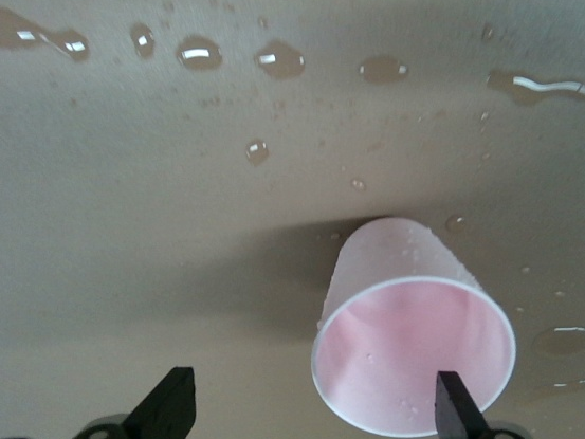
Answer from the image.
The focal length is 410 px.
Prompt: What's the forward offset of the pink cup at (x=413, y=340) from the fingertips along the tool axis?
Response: 4.7 cm.

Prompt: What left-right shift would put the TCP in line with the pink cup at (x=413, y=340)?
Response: Right by 4.7 cm.

